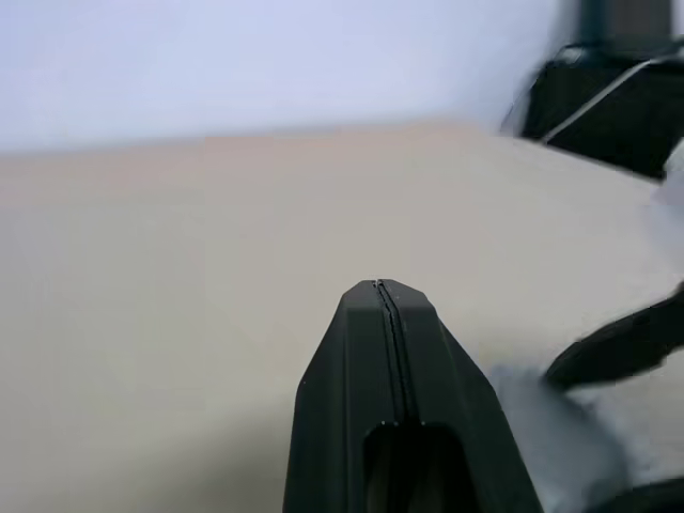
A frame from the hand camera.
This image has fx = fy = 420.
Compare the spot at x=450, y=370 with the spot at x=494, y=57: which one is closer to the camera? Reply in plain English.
The spot at x=450, y=370 and the spot at x=494, y=57 differ in depth, and the closer of them is the spot at x=450, y=370.

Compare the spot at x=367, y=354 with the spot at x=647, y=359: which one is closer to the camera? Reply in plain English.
The spot at x=367, y=354 and the spot at x=647, y=359 differ in depth, and the closer of them is the spot at x=367, y=354.

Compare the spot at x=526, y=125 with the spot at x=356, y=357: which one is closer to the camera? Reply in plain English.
The spot at x=526, y=125 and the spot at x=356, y=357 differ in depth, and the closer of them is the spot at x=356, y=357.

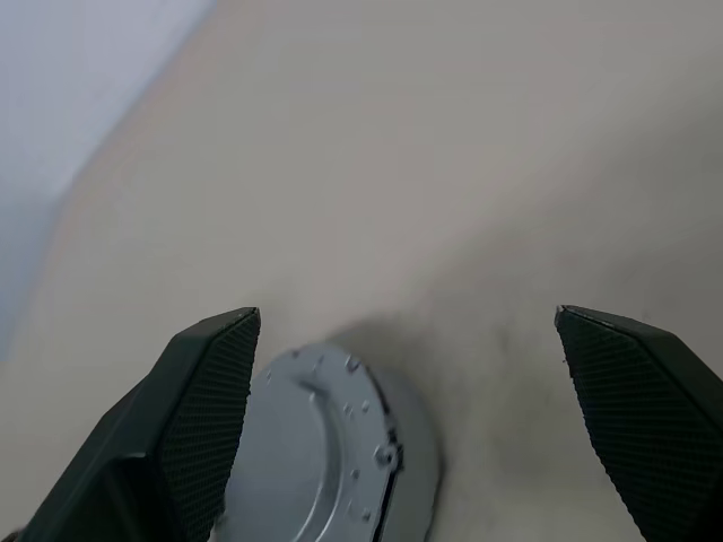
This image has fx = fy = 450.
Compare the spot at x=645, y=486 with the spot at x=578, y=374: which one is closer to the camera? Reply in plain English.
The spot at x=645, y=486 and the spot at x=578, y=374 differ in depth, and the closer of them is the spot at x=645, y=486.

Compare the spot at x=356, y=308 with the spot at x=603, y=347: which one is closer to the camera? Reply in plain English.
The spot at x=356, y=308 and the spot at x=603, y=347 differ in depth, and the closer of them is the spot at x=603, y=347.

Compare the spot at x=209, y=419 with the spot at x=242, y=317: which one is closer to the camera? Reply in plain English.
The spot at x=209, y=419 and the spot at x=242, y=317 differ in depth, and the closer of them is the spot at x=209, y=419.

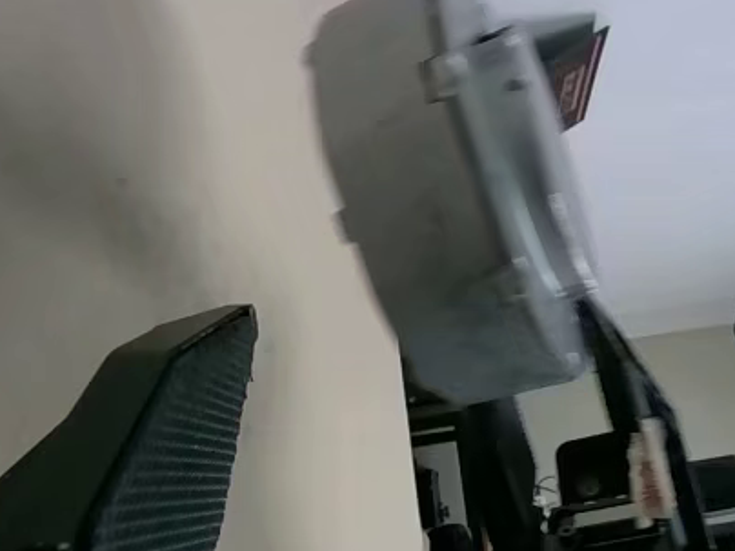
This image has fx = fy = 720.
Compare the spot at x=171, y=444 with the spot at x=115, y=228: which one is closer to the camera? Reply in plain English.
The spot at x=171, y=444 and the spot at x=115, y=228 differ in depth, and the closer of them is the spot at x=171, y=444.

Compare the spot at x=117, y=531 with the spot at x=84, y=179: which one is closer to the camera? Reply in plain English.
The spot at x=117, y=531 and the spot at x=84, y=179 differ in depth, and the closer of them is the spot at x=117, y=531.

